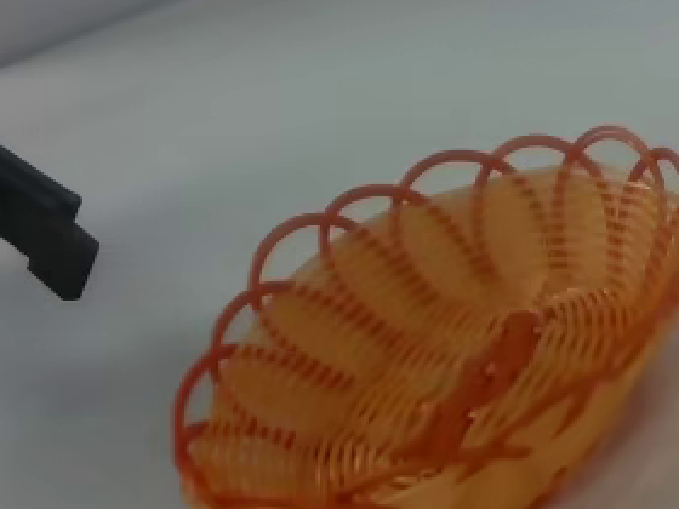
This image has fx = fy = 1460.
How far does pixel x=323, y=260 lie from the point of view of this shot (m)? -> Roughly 0.492 metres from the viewpoint.
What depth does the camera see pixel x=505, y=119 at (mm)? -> 645 millimetres or so.
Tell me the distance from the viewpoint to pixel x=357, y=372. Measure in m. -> That's 0.471 metres.
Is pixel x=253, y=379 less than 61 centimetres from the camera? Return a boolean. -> True
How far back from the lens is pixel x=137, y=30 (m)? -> Somewhere near 0.912 metres.
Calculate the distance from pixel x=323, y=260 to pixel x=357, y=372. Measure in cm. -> Close to 4.3 centimetres.
